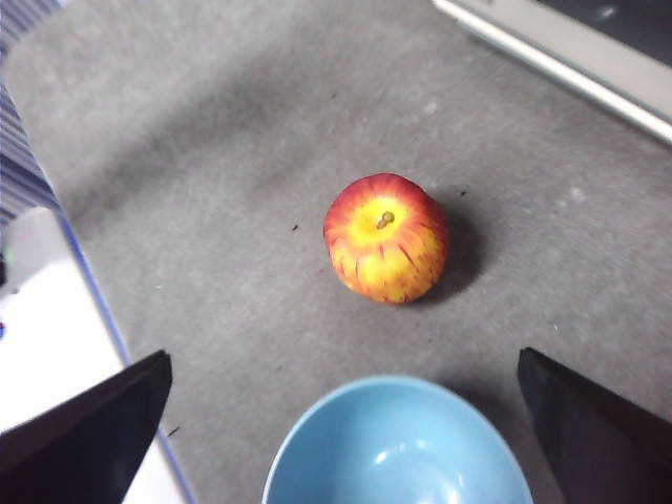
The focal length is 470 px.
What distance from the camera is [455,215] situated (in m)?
0.316

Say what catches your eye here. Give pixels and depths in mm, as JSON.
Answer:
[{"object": "blue bowl", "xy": [398, 446], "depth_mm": 263}, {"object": "apple", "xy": [385, 238], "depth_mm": 254}]

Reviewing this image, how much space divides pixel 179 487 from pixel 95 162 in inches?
12.11

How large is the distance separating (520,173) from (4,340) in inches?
16.58

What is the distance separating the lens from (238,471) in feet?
0.948

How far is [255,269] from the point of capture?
34.6 cm

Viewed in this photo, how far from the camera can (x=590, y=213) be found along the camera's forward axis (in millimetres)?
290

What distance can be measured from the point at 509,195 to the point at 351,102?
15.3 cm

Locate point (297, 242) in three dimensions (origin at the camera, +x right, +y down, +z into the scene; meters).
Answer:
(-0.034, -0.006, 0.345)

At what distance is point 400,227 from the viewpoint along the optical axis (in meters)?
0.255

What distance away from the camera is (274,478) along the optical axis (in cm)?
22.9

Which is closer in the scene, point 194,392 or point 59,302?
point 194,392

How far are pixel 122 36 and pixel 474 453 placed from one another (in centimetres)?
54.5

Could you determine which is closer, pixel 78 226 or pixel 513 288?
pixel 513 288

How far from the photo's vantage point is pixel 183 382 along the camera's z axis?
32.5cm

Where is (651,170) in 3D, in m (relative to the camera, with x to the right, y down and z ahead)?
(0.187, -0.049, 0.290)

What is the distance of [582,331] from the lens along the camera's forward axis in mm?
264
